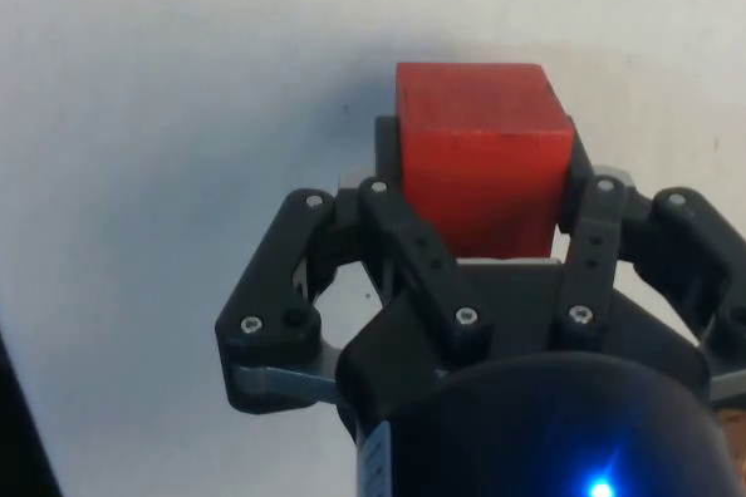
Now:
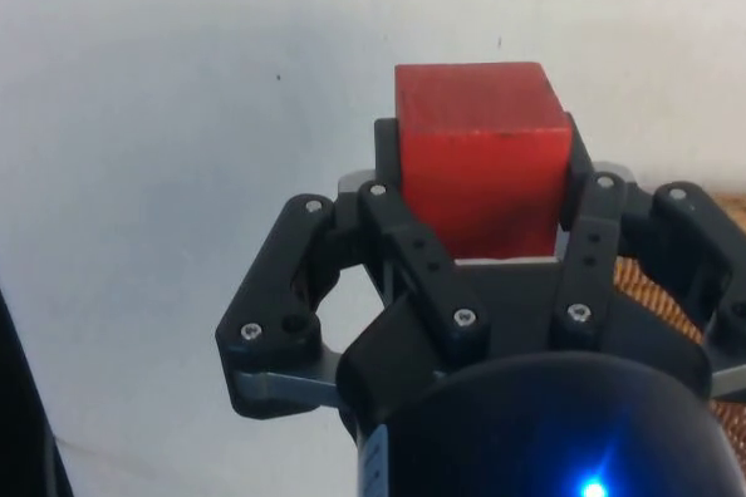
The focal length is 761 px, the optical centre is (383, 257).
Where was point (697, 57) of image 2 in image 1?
out of view
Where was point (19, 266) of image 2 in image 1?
[82, 477]
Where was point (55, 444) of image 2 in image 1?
out of view
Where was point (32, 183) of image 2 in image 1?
[101, 402]
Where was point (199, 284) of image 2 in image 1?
[271, 486]
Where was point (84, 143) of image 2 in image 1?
[159, 364]
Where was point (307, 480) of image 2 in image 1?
out of view
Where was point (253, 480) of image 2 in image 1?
out of view
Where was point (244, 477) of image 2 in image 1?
out of view
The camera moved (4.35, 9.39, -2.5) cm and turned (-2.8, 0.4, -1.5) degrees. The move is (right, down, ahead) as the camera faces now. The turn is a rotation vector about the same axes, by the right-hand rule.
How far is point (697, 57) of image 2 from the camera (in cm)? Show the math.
In image 1: out of view, so can't triangulate
Depth ≈ 39.3 cm
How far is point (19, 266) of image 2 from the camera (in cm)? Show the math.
In image 1: (82, 477)
Lens distortion: small
Without the rotation = (82, 477) rotated by (2.8, -0.4, 1.5) degrees = (75, 430)
Disparity in y = 430 − 266 = 164 px
Pixels from centre = 430 − 257 = 173 px
Depth = (focal length × move down − pixels from centre × move ahead) ÷ disparity = (761 × 9.39 − 173 × (-2.5)) ÷ 164 = (7145.79 − (-432.5)) ÷ 164 = 7578.29 ÷ 164 = 46.2 cm
